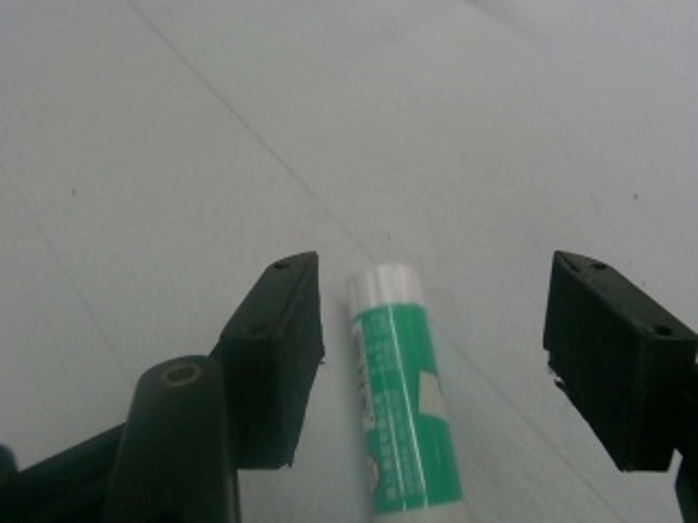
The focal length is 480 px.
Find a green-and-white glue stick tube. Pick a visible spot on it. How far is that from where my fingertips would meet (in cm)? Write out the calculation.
Where the fingertips would meet: at (429, 288), depth ≈ 11.2 cm
Green-and-white glue stick tube: at (402, 397), depth ≈ 13.5 cm
Forward = object depth - fingertip depth = 13.5 - 11.2 = 2.3 cm
Right of the fingertips ≈ -0.6 cm
Down from the fingertips ≈ 3.2 cm
Straight-line distance = √(forward² + right² + down²) = √(2.3² + (-0.6)² + 3.2²) = 4.0 cm
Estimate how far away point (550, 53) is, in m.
0.234
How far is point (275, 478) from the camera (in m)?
0.148
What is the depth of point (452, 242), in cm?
18.5
